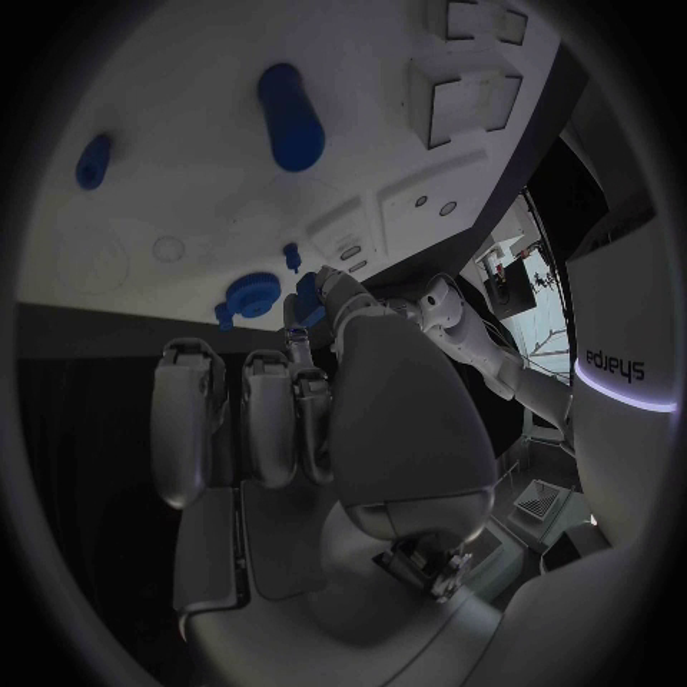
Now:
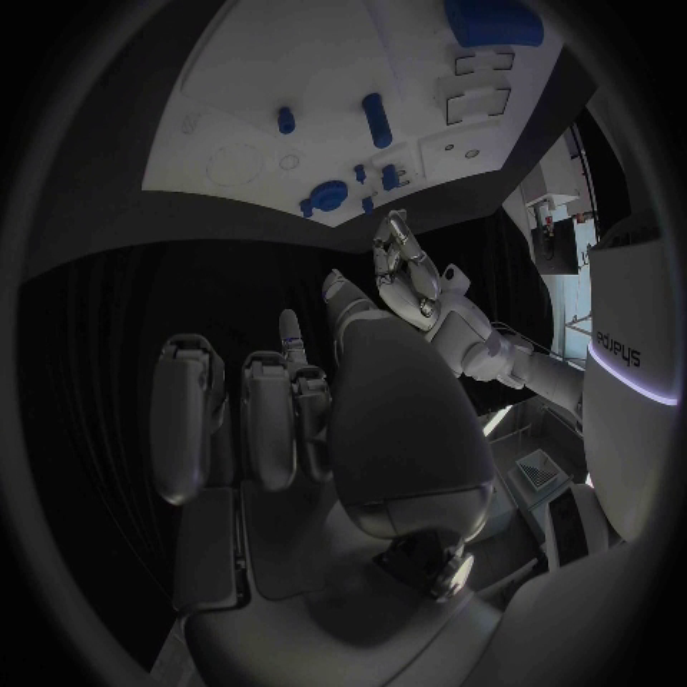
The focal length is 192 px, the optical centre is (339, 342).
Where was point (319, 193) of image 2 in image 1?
[238, 293]
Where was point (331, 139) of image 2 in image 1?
[226, 198]
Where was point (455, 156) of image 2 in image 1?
[427, 215]
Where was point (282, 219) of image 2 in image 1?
[200, 330]
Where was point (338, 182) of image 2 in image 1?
[264, 275]
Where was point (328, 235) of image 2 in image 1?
[271, 339]
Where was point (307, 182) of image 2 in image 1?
[214, 278]
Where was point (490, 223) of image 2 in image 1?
hidden
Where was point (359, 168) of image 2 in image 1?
[291, 248]
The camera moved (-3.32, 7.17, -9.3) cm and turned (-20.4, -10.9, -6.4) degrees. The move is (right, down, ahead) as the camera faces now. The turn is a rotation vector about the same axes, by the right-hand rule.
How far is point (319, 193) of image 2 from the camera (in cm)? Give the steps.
Match in image 1: (238, 293)
Lens distortion: too large to triangulate
Depth ≈ 25.4 cm
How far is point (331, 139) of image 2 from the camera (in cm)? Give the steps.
Match in image 1: (226, 198)
Lens distortion: too large to triangulate
Depth ≈ 16.3 cm
